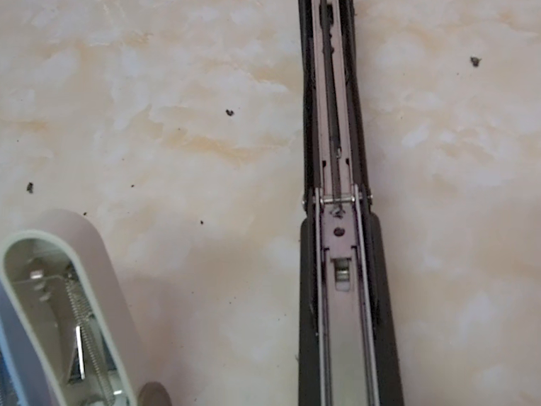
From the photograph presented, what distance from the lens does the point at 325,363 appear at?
13.3 centimetres

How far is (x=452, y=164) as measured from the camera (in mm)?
200

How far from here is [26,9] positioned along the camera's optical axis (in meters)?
0.335

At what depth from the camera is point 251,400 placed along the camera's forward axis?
161 millimetres

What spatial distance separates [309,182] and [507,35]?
14.4 cm

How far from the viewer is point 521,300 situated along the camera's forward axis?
0.160m

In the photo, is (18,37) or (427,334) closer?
(427,334)

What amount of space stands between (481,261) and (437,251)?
17 millimetres

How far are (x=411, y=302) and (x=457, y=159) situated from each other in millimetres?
68

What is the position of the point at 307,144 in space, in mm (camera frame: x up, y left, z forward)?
(20, -15, 186)

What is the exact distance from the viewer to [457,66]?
233mm

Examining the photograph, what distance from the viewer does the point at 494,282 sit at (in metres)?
0.166

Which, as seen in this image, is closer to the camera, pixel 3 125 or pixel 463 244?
pixel 463 244

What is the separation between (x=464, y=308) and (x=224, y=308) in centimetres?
8.9

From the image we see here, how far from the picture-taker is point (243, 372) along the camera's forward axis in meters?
0.167

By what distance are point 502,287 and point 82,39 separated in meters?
0.266

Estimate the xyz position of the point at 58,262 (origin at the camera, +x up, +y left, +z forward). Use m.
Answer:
(-0.015, 0.054, 0.131)

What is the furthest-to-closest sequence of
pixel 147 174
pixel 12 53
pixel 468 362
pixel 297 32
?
pixel 12 53 → pixel 297 32 → pixel 147 174 → pixel 468 362

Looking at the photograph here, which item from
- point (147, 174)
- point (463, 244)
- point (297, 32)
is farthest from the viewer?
point (297, 32)

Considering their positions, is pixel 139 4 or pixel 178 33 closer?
pixel 178 33

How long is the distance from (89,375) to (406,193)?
0.435ft

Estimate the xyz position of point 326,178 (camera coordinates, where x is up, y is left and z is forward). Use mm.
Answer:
(8, -21, 174)

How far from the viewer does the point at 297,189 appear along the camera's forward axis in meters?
0.209
